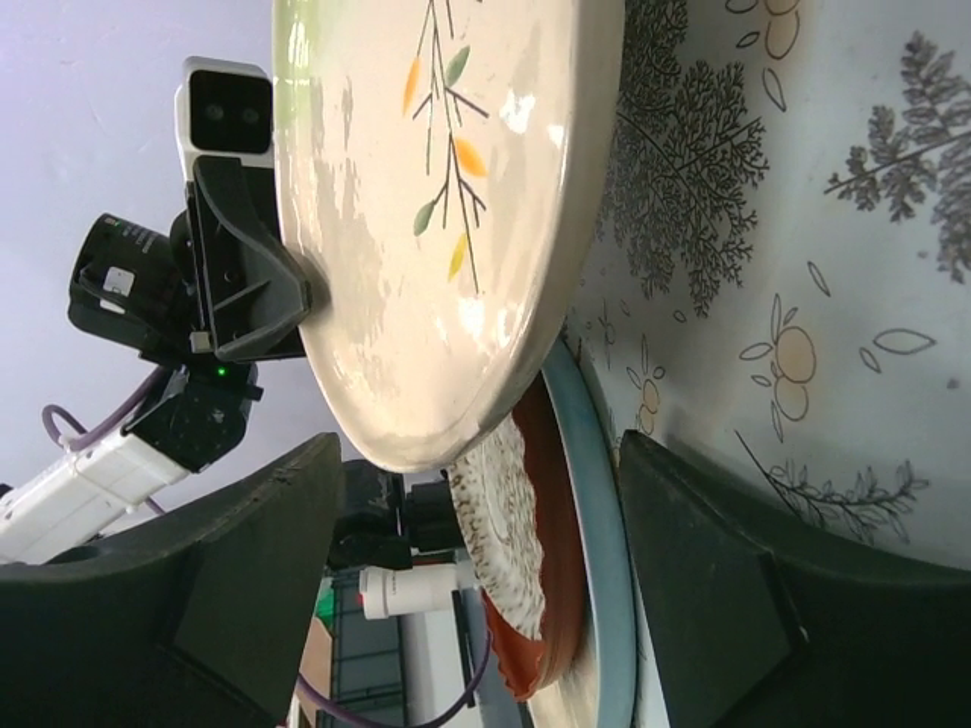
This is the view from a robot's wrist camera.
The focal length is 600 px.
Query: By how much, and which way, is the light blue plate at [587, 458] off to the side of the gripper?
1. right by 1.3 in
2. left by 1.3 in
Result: 1
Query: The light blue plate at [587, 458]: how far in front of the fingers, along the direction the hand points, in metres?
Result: 0.020 m
